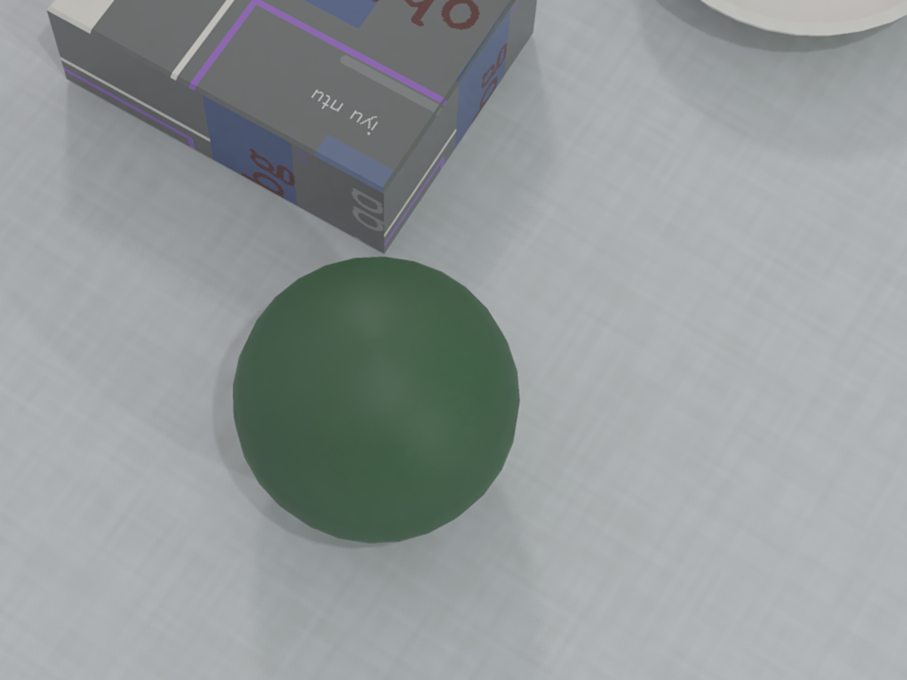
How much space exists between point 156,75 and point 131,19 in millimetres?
13

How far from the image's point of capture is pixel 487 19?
0.44 m

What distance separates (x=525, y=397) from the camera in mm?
436

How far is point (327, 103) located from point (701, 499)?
4.50 inches

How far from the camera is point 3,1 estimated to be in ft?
1.54

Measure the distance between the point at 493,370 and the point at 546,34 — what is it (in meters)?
0.11

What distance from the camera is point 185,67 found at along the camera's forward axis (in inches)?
16.94

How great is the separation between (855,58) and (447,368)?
0.15m

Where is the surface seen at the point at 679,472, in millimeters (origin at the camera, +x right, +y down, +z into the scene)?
(48, 28, 431)

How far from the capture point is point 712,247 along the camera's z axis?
0.45 m

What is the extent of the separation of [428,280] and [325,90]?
60 mm

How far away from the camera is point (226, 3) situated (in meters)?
0.44

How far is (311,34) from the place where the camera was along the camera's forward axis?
1.425ft

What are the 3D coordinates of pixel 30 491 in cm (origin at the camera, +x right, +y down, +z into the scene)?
(-8.8, 3.2, 42.5)

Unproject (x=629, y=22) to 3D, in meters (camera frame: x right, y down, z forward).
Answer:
(0.041, -0.074, 0.473)

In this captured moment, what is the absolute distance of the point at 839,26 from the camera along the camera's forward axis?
452 mm

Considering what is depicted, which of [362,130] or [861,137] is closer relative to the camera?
[362,130]

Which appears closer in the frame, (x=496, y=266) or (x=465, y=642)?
(x=465, y=642)

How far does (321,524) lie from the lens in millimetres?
394
